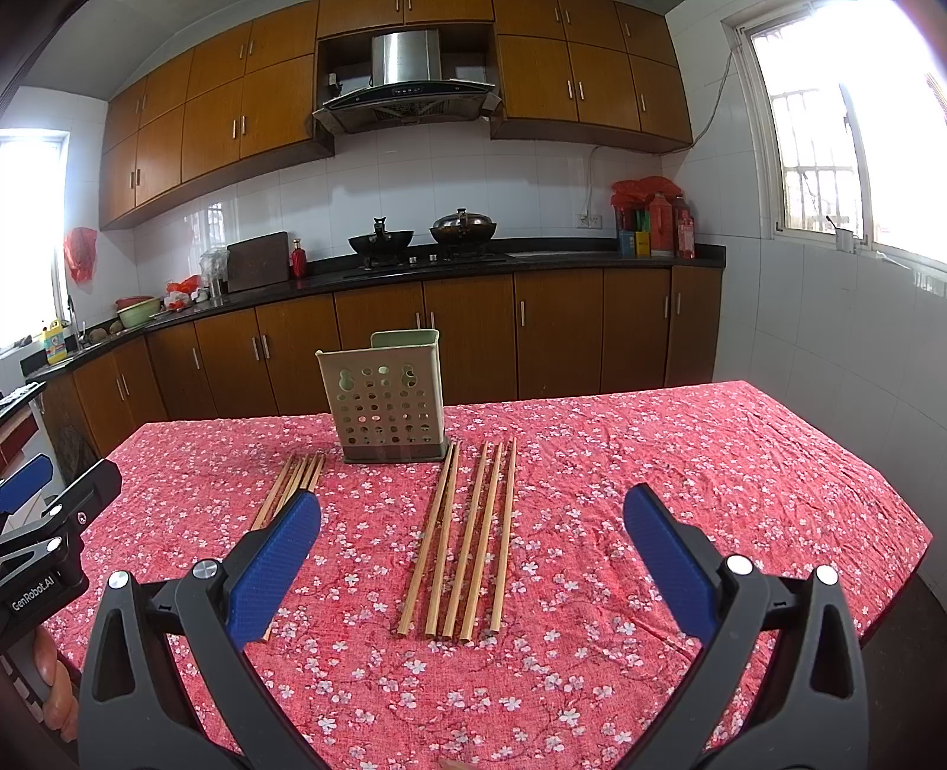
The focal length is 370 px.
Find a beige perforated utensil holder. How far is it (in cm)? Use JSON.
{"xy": [386, 402], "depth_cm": 37.8}
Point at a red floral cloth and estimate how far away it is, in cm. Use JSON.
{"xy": [590, 653], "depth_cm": 17.9}
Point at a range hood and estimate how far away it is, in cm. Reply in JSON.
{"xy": [406, 92], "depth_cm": 118.4}
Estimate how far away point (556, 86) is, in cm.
127.7
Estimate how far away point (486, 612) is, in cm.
22.0
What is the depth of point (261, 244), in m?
1.667
